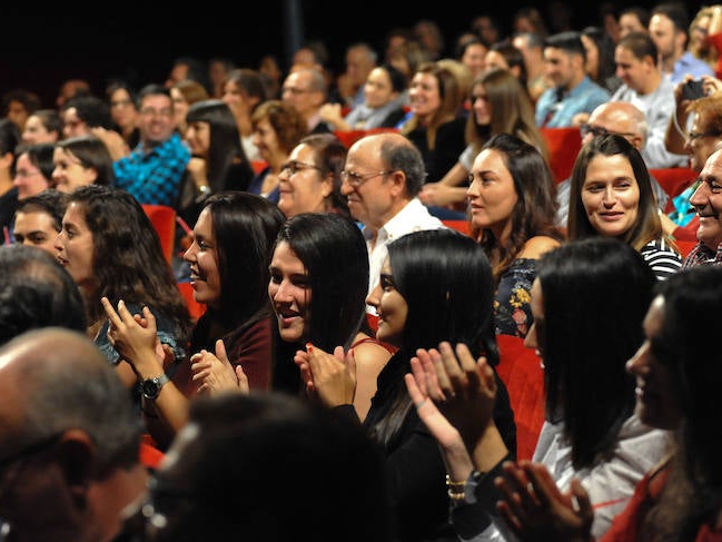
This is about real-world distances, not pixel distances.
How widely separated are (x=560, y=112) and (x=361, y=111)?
1921 millimetres

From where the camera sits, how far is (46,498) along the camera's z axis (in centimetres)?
142

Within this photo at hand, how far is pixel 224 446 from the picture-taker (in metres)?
1.18

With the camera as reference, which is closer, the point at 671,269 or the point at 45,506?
the point at 45,506

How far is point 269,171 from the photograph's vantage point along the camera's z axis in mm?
6072

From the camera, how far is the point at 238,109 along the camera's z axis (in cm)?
756

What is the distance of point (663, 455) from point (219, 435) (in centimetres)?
93

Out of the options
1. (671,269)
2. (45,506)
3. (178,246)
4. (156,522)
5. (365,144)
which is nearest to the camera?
(156,522)

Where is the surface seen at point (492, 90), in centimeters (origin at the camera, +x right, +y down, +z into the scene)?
(56, -77, 560)

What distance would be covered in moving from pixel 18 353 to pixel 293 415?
0.42 m

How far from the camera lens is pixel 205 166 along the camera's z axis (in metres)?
6.27

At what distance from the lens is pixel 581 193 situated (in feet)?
11.9

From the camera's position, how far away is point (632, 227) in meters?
3.54

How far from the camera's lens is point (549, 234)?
156 inches

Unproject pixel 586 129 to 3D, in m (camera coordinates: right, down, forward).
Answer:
(0.83, -0.52, 4.84)

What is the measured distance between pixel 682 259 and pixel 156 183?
3344mm

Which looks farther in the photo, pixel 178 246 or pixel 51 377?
pixel 178 246

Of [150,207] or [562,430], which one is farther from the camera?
[150,207]

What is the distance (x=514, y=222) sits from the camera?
399cm

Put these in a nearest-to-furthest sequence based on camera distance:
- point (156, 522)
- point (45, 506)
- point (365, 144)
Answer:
point (156, 522), point (45, 506), point (365, 144)

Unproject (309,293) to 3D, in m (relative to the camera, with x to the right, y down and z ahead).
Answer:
(-0.11, 0.05, 2.89)

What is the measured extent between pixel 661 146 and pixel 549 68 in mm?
1576

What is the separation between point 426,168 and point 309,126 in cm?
151
